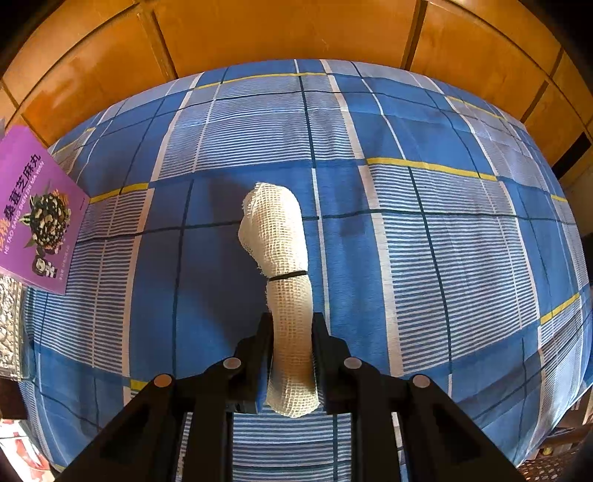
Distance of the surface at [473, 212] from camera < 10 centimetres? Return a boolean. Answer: false
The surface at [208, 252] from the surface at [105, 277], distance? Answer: 15.7 centimetres
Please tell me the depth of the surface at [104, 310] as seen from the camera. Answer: 20.6 centimetres
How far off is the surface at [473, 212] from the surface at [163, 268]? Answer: 40.1 centimetres
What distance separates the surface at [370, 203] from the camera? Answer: 23.7 centimetres
